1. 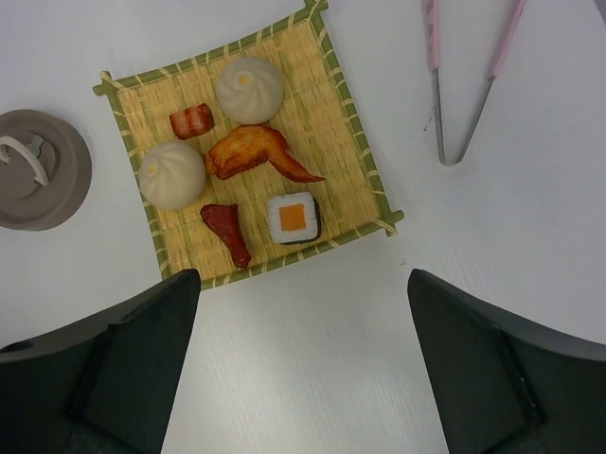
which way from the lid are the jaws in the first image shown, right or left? Right
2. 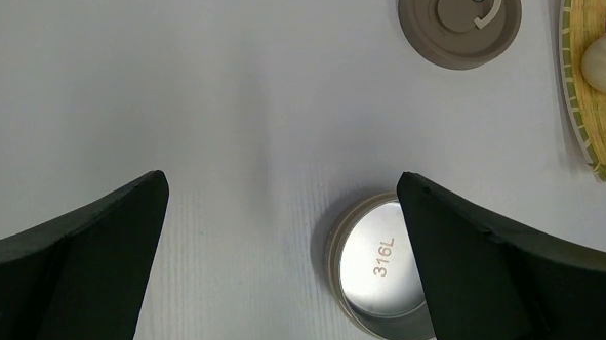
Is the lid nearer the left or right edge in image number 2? Right
